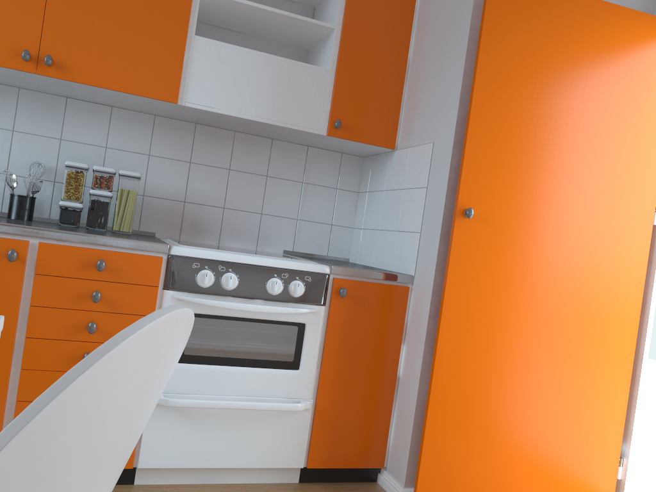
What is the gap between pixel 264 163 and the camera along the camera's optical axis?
9.09 ft

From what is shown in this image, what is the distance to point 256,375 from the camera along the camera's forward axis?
2111mm

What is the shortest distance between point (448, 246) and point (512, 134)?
0.48 metres

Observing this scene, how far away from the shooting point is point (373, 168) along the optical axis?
2816 millimetres

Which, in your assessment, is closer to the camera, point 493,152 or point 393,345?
point 493,152

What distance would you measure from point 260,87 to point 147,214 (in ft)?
2.55

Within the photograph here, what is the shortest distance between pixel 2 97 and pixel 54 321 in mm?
1101

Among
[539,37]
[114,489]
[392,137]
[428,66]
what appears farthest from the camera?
[392,137]

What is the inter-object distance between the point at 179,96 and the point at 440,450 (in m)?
1.69

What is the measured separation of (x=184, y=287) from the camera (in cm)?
200

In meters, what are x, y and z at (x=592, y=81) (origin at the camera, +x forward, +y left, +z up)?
(2.20, -1.09, 0.61)

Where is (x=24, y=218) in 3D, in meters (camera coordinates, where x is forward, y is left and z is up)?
(2.25, 1.13, 0.09)

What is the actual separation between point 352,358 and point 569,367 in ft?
2.77

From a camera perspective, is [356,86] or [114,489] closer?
[114,489]

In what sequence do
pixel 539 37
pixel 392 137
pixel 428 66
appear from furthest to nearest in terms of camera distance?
1. pixel 392 137
2. pixel 428 66
3. pixel 539 37

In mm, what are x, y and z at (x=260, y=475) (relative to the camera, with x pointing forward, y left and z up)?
(2168, 193, -899)

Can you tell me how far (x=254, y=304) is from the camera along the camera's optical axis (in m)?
2.05

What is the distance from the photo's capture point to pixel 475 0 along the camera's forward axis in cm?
218

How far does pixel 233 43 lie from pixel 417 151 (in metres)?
1.03

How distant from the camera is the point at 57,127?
2.46 meters

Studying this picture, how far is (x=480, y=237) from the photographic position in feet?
6.88

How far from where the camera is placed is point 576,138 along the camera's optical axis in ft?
7.18
